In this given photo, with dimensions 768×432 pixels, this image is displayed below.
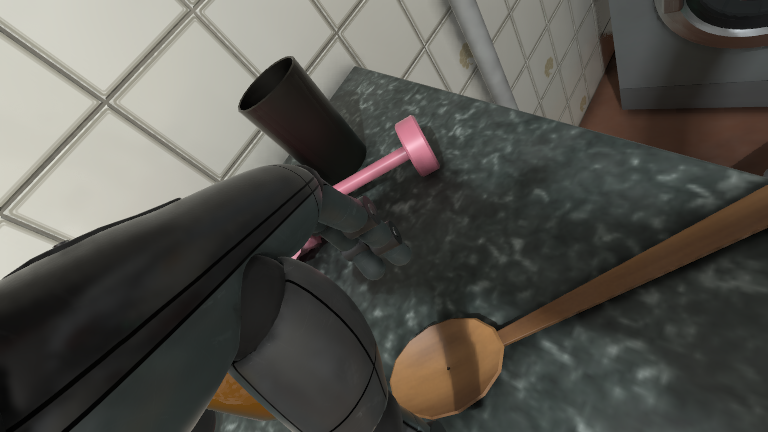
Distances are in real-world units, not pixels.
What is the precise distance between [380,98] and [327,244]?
22.9cm

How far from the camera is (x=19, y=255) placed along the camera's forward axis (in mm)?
369

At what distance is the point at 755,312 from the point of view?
0.542ft

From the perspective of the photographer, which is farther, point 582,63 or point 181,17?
point 582,63

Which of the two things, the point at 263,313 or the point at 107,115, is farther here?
the point at 107,115

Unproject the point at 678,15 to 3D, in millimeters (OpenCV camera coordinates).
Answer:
(749, -510, 890)

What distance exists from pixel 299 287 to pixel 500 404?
17.2cm

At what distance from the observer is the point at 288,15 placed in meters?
0.510

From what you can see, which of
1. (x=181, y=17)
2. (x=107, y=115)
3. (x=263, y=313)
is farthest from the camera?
(x=181, y=17)

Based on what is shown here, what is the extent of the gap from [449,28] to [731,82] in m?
0.880

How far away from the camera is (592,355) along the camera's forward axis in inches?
7.53

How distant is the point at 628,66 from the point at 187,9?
1.240 meters

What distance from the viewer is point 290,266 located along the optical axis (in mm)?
92

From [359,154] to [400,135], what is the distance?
0.117 metres

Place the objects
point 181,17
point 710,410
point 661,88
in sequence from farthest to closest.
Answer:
point 661,88, point 181,17, point 710,410

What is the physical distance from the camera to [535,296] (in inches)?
8.85

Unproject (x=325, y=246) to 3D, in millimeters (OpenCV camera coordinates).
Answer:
(-62, 32, 372)

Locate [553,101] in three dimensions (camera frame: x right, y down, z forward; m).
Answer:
(0.554, -0.374, 1.144)

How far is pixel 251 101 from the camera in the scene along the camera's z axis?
386 millimetres

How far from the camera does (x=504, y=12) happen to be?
34.14 inches

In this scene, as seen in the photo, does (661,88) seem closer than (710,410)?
No

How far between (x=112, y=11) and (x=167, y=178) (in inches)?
7.39

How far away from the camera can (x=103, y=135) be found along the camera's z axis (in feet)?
1.300
